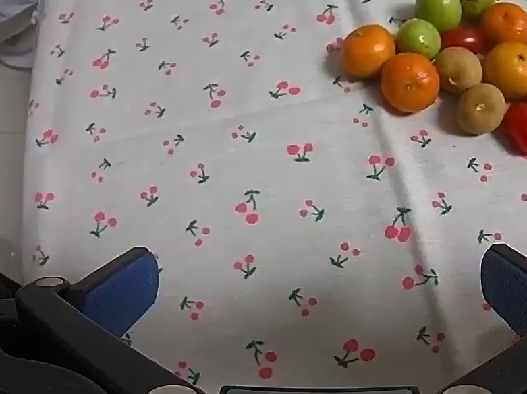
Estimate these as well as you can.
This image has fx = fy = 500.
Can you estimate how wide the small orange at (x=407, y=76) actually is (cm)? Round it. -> 3cm
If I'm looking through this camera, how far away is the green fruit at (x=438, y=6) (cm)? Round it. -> 30cm
